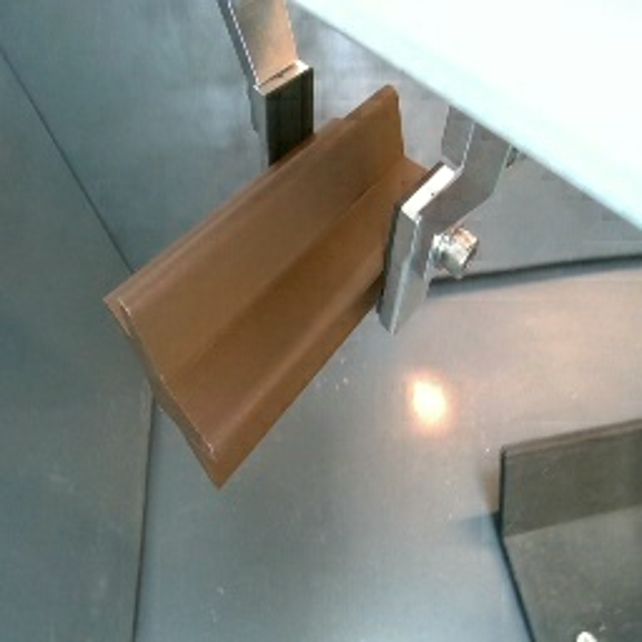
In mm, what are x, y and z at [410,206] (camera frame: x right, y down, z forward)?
(29, -26, 116)

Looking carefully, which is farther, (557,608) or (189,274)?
(557,608)

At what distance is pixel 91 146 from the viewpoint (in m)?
0.27

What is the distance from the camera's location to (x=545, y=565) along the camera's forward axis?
8.62 inches

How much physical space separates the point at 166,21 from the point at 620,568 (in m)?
0.38

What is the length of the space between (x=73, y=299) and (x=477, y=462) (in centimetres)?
26.2

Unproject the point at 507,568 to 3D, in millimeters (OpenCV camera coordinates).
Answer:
(112, 106, 224)

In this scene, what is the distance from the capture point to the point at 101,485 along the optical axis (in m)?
0.21

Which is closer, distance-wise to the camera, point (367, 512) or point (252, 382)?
point (252, 382)

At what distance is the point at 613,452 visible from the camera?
227mm

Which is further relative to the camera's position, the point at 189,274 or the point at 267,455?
the point at 267,455

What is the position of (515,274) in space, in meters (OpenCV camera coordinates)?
(0.171, -0.031, 0.332)

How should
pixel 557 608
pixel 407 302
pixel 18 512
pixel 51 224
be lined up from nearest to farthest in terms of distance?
pixel 407 302 < pixel 18 512 < pixel 557 608 < pixel 51 224

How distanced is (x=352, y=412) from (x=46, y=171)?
9.03 inches

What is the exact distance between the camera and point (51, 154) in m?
0.25

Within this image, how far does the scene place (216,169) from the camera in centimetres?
28.0

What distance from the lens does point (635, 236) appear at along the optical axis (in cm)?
33.8

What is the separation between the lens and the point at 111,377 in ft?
0.77

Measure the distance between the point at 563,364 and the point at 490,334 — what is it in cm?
5.4

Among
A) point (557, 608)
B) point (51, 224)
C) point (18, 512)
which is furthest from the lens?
point (51, 224)

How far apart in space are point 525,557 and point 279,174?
0.687ft

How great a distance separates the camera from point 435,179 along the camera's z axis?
11.9 centimetres

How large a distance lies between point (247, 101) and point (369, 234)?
0.18 metres
